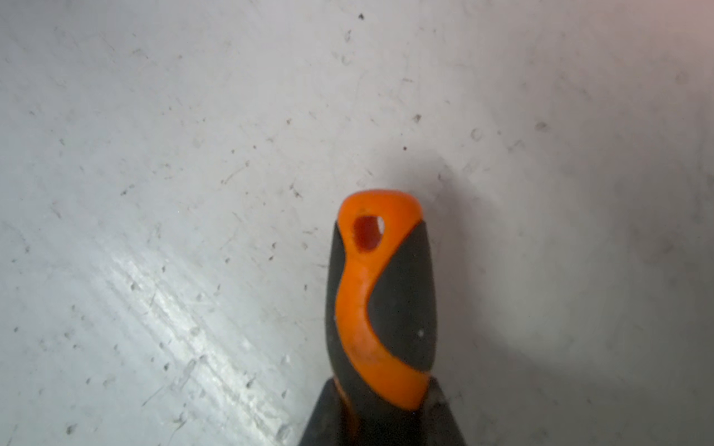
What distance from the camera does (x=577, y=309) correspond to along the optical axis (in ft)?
0.37

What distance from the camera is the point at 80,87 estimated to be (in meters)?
0.13

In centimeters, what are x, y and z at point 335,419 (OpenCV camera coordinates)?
(-0.4, 3.8, 8.3)

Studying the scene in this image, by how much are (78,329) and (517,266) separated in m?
0.14

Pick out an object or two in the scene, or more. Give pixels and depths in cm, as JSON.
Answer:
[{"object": "screwdriver", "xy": [381, 304], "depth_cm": 7.9}]

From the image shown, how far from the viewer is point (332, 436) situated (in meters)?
0.08

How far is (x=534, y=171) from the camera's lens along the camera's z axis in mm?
117

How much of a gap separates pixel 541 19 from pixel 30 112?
0.18 meters

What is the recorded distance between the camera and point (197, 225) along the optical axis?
12.5 centimetres

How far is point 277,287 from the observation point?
0.12 metres

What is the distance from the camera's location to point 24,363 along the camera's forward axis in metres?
0.13

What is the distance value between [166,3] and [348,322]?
0.12 metres

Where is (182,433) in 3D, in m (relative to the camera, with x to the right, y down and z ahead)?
(-0.051, 0.058, 0.122)

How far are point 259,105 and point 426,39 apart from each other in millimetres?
61

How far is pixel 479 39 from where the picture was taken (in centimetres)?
12.1
